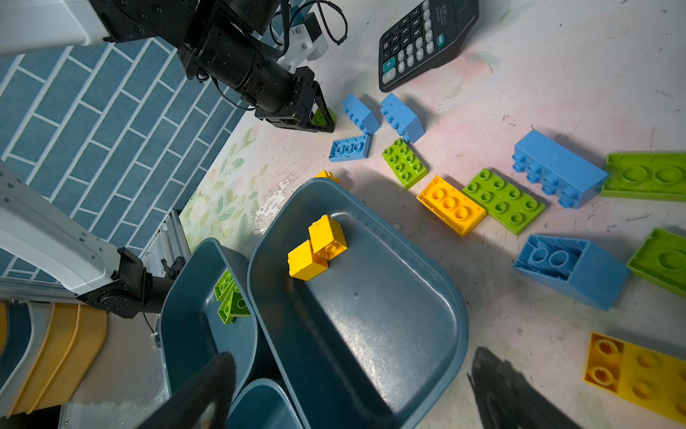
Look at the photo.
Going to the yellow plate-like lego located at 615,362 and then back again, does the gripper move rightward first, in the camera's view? yes
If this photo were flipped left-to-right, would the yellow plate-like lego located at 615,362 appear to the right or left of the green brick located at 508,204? left
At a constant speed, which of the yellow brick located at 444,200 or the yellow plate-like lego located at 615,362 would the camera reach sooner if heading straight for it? the yellow plate-like lego
